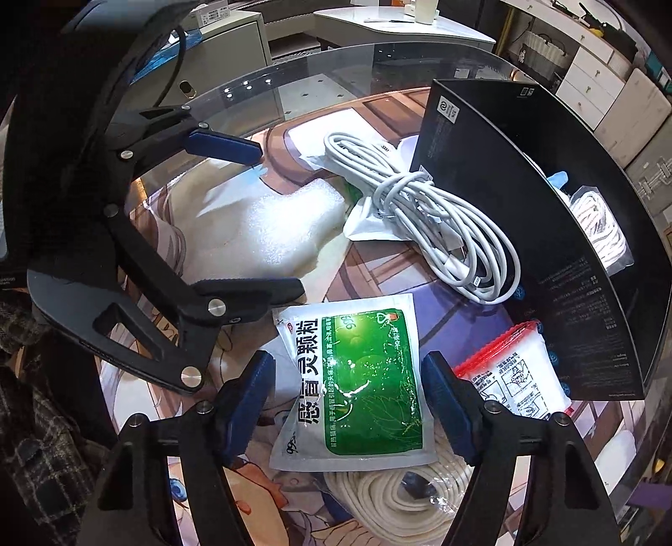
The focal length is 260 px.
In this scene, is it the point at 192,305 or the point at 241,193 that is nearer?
the point at 192,305

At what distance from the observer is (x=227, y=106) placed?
8.79 inches

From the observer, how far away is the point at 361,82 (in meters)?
0.232

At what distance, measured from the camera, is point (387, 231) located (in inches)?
4.97

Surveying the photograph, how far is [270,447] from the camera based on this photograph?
0.109 meters

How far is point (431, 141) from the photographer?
11.6cm

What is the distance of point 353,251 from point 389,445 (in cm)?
9.9

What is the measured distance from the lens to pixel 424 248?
0.119 m

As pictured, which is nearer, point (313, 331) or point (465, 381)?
point (465, 381)

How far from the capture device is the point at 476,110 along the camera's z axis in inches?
3.14

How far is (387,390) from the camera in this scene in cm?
10.2

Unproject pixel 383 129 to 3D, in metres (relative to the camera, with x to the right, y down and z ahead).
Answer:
(0.027, -0.125, 0.170)

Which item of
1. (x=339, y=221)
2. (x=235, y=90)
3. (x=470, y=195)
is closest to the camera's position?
(x=470, y=195)

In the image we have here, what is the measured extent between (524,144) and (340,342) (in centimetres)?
21.3

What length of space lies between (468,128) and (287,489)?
0.642 feet

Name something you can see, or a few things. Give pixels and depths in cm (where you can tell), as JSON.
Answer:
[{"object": "bagged cream rope coil", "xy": [399, 496]}, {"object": "bagged white rope", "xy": [601, 227]}, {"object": "red-edged tissue pack", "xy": [517, 374], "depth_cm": 9.7}, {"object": "black box", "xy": [546, 235], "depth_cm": 8.1}]

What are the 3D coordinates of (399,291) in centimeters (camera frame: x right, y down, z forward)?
(2.7, 0.0, 13.3)

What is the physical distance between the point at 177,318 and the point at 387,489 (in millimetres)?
113
